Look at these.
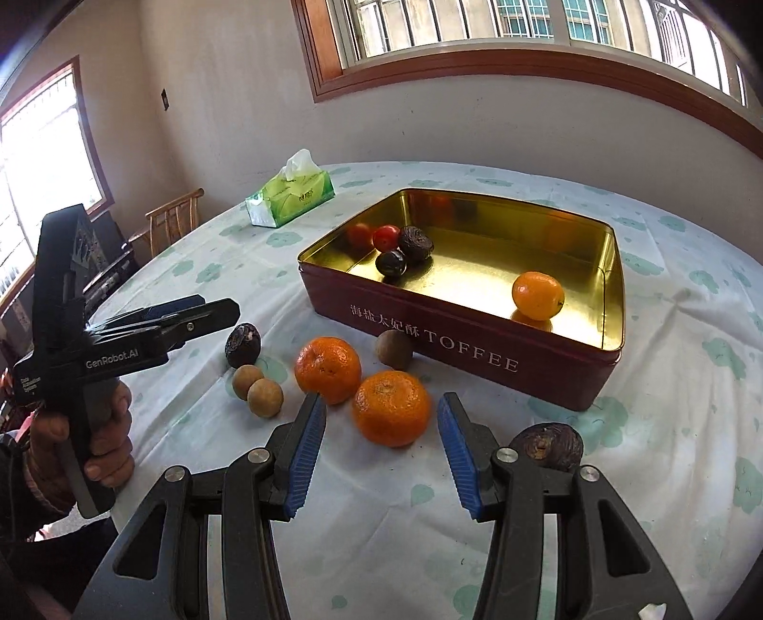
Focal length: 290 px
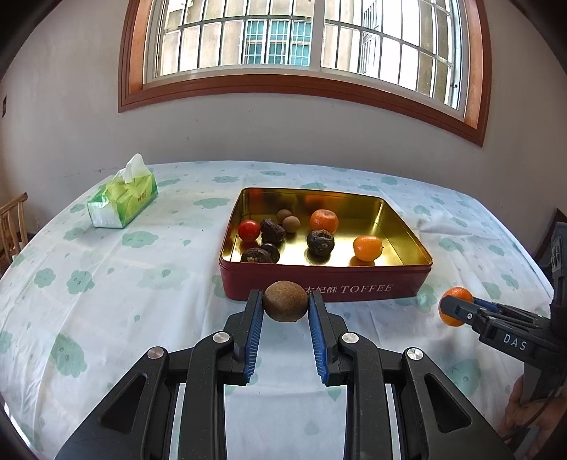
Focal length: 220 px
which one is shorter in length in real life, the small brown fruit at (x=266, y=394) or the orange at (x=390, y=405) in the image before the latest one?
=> The small brown fruit.
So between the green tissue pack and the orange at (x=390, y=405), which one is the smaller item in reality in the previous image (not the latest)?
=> The orange.
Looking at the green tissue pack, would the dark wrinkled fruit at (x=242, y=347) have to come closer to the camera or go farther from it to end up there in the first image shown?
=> Farther.
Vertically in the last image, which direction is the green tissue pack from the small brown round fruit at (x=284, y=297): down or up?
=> Up.
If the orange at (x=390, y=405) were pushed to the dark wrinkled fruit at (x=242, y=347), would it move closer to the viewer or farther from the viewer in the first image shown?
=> Farther.
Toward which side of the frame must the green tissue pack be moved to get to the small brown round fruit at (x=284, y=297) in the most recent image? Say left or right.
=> Right.
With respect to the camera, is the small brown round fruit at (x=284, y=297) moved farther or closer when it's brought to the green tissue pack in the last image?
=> Farther.
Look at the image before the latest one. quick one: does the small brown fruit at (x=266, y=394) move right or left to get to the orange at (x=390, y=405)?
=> Right.
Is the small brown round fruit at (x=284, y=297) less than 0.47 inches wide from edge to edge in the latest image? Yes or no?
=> No.
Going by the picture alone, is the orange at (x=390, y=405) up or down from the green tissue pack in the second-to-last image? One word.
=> Down.
